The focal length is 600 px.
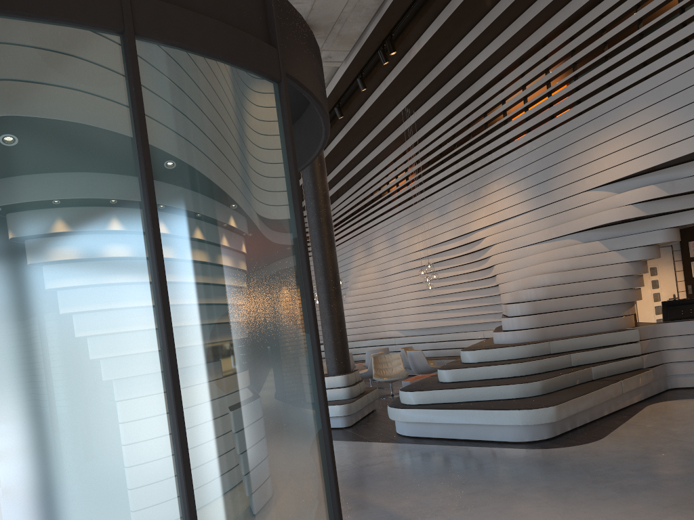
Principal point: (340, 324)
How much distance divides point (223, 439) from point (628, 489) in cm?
370

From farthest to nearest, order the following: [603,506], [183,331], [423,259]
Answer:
[423,259]
[603,506]
[183,331]

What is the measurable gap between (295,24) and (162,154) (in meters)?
1.00

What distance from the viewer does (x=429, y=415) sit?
6888 mm

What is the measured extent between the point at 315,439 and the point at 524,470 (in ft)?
11.9

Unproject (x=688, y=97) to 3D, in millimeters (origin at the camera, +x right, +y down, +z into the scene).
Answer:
(3897, -2548, 6687)

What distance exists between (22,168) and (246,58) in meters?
0.84

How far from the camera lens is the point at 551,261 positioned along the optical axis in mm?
8985

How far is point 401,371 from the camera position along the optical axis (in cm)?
1123

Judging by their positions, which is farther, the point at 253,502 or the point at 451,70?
the point at 451,70

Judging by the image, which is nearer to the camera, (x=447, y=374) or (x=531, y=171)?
(x=447, y=374)

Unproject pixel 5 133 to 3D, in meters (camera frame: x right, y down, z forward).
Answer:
(-0.85, -0.48, 1.52)

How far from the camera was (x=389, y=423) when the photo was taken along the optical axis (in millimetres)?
8350

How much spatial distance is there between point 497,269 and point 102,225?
32.1 ft

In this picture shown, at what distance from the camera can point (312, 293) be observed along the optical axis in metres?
2.17

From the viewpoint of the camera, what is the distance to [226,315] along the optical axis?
1851mm

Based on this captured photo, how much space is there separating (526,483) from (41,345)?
420cm

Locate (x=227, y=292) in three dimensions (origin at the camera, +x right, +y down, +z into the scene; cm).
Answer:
(-35, -10, 186)

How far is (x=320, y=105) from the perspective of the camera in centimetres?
262

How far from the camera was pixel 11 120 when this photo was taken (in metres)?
1.52

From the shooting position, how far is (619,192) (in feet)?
26.1

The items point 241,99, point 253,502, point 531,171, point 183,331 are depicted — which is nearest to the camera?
point 183,331

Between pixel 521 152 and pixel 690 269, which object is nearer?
pixel 521 152
